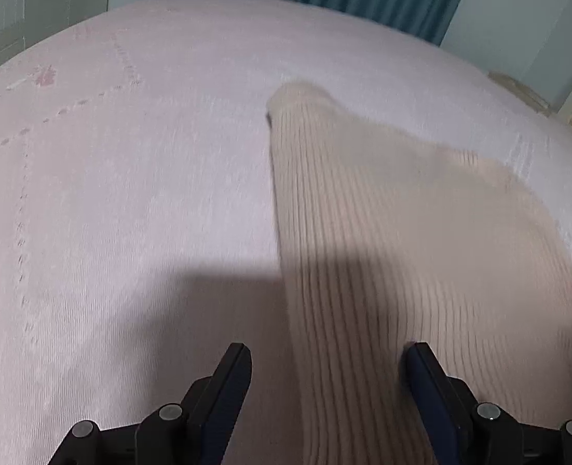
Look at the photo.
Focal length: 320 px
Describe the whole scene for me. A cream ribbed piece of fabric lies on a pale pinkish cloth surface that looks like a bed. Two dark gripper fingers reach in from the bottom edge, one over the pale surface and the other against the cream fabric. A soft shadow falls across the lower part of the scene.
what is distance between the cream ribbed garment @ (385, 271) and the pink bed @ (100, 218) 17.7 cm.
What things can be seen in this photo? A cream ribbed piece of fabric, a pale pinkish cloth surface and two black gripper fingers are in view.
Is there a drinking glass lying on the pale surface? No, there is no drinking glass in view.
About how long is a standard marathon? About 42 kilometres
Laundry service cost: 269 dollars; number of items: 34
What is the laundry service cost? The laundry service cost is 269 dollars.
